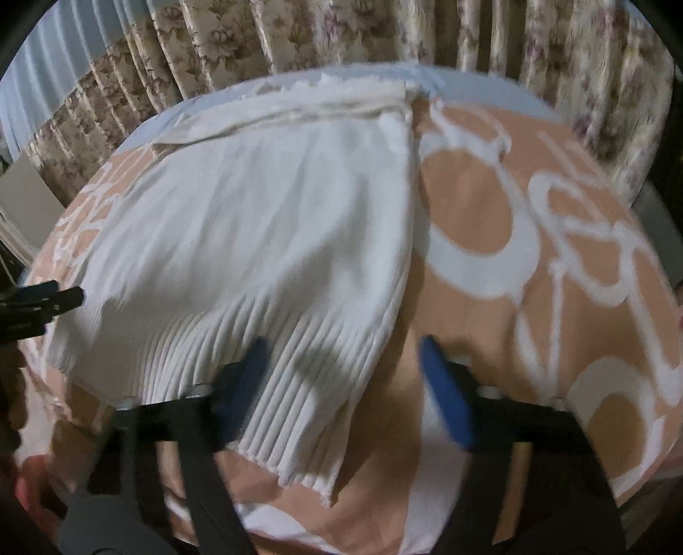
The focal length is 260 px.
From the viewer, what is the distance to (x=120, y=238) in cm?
21.7

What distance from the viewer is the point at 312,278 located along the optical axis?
0.499ft

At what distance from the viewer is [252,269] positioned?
0.167 m

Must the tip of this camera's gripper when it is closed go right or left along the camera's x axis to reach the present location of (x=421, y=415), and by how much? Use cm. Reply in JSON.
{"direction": "right", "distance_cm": 3.7}

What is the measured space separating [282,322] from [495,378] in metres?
0.118

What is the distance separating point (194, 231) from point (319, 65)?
776mm

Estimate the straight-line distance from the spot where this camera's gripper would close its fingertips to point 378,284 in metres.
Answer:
0.039

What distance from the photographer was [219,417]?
0.219 ft

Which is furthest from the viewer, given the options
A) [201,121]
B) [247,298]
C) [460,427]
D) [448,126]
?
[201,121]

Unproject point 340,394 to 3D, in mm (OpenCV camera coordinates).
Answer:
(-1, 54, 108)

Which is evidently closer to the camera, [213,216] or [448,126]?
[213,216]

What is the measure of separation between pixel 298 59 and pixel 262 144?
0.620 meters

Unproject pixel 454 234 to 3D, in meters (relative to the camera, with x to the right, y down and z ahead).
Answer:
(0.078, -0.027, 0.169)

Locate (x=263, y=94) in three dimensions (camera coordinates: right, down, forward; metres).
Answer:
(-0.139, -0.317, 0.375)

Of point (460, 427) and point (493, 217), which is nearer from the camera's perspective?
point (460, 427)

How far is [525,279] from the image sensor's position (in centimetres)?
14.0

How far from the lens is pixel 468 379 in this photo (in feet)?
0.262

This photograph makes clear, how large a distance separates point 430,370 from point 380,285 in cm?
5.6

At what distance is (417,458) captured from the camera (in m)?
0.097

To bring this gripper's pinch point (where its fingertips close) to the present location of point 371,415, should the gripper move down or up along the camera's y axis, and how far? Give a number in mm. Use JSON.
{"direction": "down", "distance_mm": 32}

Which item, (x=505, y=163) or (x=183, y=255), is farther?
(x=505, y=163)

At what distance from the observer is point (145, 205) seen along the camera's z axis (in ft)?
0.794

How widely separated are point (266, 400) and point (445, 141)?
0.277m

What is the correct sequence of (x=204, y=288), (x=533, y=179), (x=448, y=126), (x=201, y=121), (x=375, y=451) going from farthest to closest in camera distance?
1. (x=201, y=121)
2. (x=448, y=126)
3. (x=533, y=179)
4. (x=204, y=288)
5. (x=375, y=451)

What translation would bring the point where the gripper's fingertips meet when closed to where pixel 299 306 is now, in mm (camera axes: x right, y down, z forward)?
(-24, -18, 13)

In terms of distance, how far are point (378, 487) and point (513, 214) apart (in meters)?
0.205

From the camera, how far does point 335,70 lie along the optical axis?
0.444 metres
